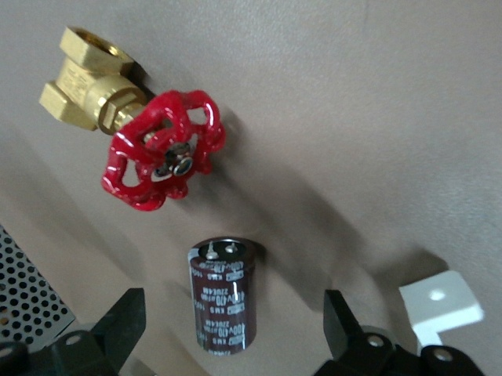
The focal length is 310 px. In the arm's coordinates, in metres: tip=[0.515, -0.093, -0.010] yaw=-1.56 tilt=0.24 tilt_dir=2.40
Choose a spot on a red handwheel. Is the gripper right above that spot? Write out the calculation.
Red handwheel: pixel (161, 148)
Going straight down, the gripper lands at: (234, 306)
Gap right in the picture ≈ -0.011 m
Gap up in the picture ≈ 0.091 m
Picture right, in the arm's axes = (cos(yaw), sin(yaw)) = (cos(-1.56), sin(-1.56)) = (0.011, -1.000)
Picture up, in the arm's axes = (-sin(yaw), cos(yaw)) = (1.000, 0.011)
Move = gap right * picture right + gap up * picture up = -0.011 * (0.011, -1.000) + 0.091 * (1.000, 0.011) = (0.091, 0.012) m
New position = tip + move = (0.515, -0.093) + (0.091, 0.012) = (0.606, -0.081) m
Length of the move = sqrt(0.091^2 + 0.012^2) = 0.092 m
Lined up (within 0.02 m)? 0.092 >= 0.02, so no
